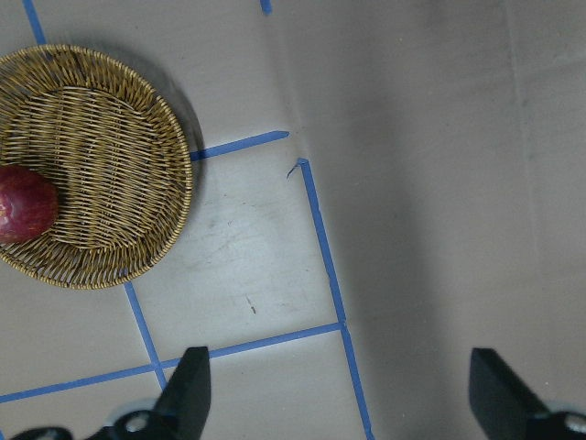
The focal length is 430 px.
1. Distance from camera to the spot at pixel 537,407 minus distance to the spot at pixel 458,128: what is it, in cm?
Looks like -35.7 centimetres.
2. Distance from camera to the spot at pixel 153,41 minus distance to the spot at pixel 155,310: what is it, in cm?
Looks like -8.1 centimetres.
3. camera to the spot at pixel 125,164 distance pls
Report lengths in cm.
47.1 centimetres from the camera.
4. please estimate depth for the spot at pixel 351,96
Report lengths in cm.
Its depth is about 45.6 centimetres.
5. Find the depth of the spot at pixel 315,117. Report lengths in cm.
46.2 centimetres or so.
